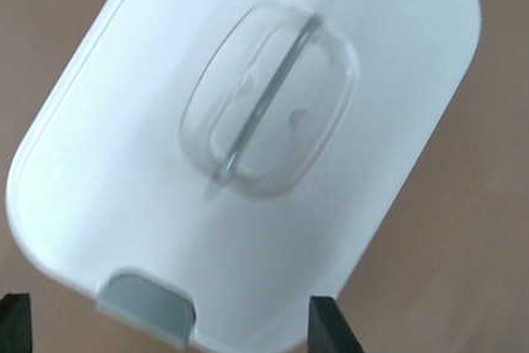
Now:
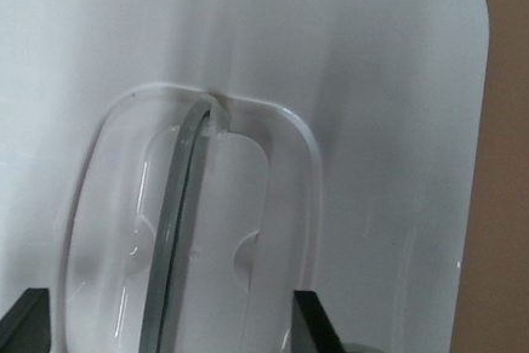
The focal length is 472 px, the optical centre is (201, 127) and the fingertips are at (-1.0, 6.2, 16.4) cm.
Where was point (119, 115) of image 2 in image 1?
[263, 7]
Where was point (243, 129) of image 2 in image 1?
[323, 45]
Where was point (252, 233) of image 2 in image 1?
[304, 106]
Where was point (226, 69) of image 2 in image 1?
[329, 7]
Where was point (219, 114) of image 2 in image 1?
[315, 32]
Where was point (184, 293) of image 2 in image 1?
[256, 121]
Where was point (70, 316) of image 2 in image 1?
[192, 106]
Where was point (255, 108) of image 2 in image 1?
[334, 36]
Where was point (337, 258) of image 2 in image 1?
[343, 141]
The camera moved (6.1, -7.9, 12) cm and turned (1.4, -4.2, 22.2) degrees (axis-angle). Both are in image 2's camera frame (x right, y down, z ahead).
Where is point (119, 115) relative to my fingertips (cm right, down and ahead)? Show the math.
Same point in image 1: (263, 7)
Lens distortion: small
Without the rotation = (263, 7) rotated by (-1.4, 4.2, -22.2) degrees = (249, -3)
Shift in x = 249 - 119 = 130 px
Pixels from centre = 249 - 201 = 48 px
Depth = (focal length · move right - pixels from centre · move ahead) / shift = (472 · 6.1 - 48 · 12) / 130 = (2879.2 - 576) / 130 = 2303.2 / 130 = 17.7 cm
Right of the camera = (x - centre x) · depth / focal length = (119 - 201) · 17.7 / 472 = -3.1 cm
Down from the camera = (y - centre y) · depth / focal length = (115 - 127) · 17.7 / 472 = -0.4 cm
Offset = (right, down, depth) - fingertips = (-3.1, -0.4, 17.7) - (-1.0, 6.2, 16.4) = (-2.1, -6.6, 1.3) cm
Would closing now pinch that exact spot? no
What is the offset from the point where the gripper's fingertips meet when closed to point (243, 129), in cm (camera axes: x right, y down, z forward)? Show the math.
Same point in image 1: (323, 45)
Lens distortion: small
Without the rotation = (323, 45) rotated by (-1.4, 4.2, -22.2) degrees = (320, 8)
Shift in y = 8 - 129 = -121 px
Pixels from centre = 8 - 127 = -119 px
Depth = (focal length · move down - pixels from centre · move ahead) / shift = (472 · (-7.9) - (-119) · 12) / (-121) = (-3728.8 - (-1428)) / (-121) = -2300.8 / (-121) = 19.0 cm
Right of the camera = (x - centre x) · depth / focal length = (243 - 201) · 19.0 / 472 = 1.7 cm
Down from the camera = (y - centre y) · depth / focal length = (129 - 127) · 19.0 / 472 = 0.1 cm
Offset = (right, down, depth) - fingertips = (1.7, 0.1, 19.0) - (-1.0, 6.2, 16.4) = (2.7, -6.1, 2.6) cm
Would closing now pinch that exact spot? no
